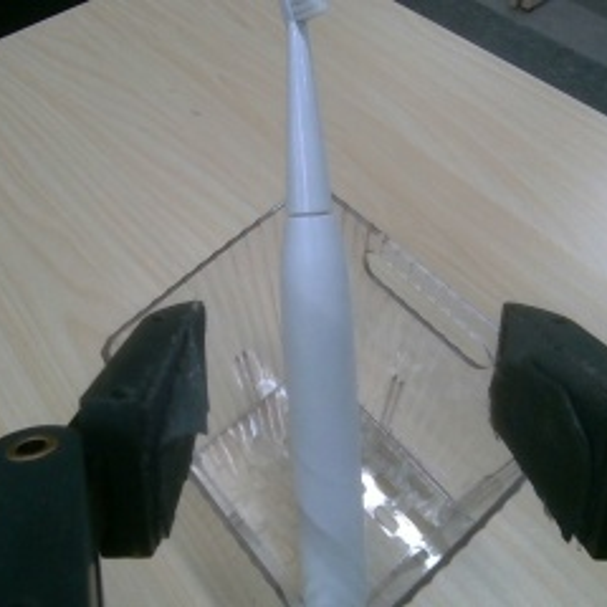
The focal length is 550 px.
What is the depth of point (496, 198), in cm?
33.8
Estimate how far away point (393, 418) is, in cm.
24.4
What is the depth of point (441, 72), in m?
0.406
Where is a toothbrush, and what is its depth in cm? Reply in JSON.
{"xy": [317, 309], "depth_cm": 17.4}
